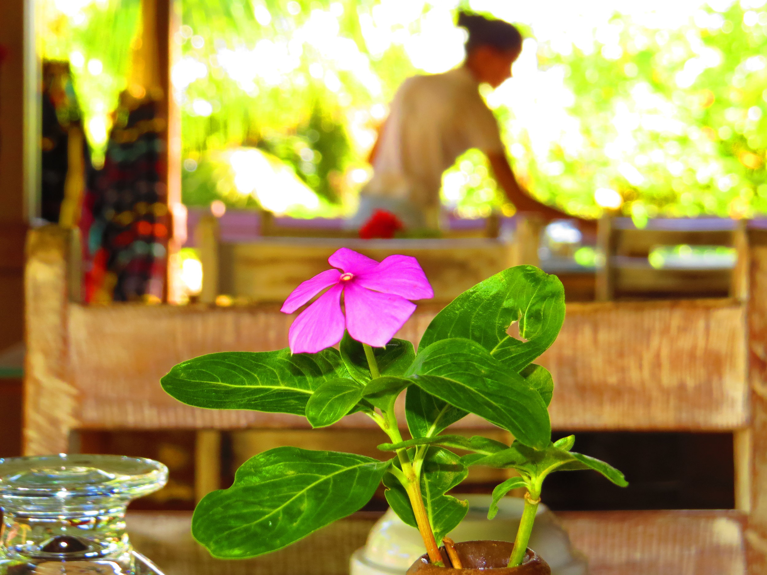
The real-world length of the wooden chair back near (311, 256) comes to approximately 0.43m.
